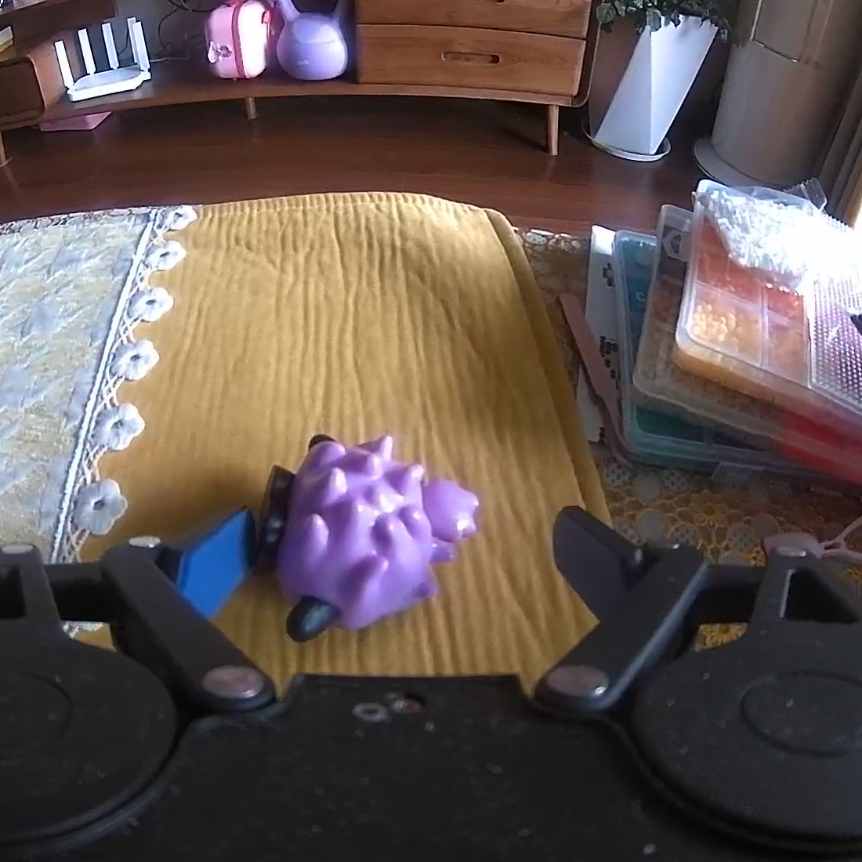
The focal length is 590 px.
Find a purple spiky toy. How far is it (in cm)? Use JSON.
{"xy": [352, 530], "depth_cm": 13.7}
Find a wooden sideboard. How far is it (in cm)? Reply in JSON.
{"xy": [474, 18], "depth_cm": 106.3}
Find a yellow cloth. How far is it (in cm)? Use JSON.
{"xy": [343, 315], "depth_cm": 24.7}
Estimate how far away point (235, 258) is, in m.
0.272
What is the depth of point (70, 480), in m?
0.189
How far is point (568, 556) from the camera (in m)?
0.115
